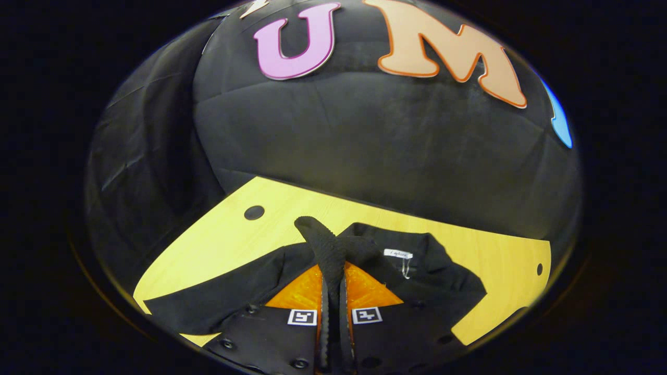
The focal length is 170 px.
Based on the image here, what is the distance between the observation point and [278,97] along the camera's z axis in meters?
0.363

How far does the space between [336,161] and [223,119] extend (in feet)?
1.726

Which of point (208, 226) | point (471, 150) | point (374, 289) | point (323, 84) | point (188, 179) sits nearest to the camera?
point (374, 289)

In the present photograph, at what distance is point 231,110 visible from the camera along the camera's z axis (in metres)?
0.468

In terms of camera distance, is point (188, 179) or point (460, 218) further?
point (188, 179)

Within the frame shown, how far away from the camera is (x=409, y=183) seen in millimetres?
363

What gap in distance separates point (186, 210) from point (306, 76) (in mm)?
986

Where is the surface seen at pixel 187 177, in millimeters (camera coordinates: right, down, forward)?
(-835, -175, 732)

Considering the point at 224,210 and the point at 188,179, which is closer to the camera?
the point at 224,210

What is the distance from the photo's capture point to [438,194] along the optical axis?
0.343 meters

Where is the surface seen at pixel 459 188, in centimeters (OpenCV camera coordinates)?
(29.3, -4.0, 30.9)

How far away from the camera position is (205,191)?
0.867 meters

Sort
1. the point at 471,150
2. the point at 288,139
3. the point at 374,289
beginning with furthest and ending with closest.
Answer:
the point at 288,139 → the point at 471,150 → the point at 374,289

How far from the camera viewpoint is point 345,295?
9.2cm

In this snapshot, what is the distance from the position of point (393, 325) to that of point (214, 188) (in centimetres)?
112.6

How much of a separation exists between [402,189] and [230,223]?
0.419 meters

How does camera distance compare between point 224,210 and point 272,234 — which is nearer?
point 272,234

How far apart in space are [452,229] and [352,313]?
328 mm

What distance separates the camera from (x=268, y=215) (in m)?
0.360

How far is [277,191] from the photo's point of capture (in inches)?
16.84

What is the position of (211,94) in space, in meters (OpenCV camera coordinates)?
(-0.527, -0.551, 0.467)

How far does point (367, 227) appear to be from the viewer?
1.012ft

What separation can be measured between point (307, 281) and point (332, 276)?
1.9 centimetres
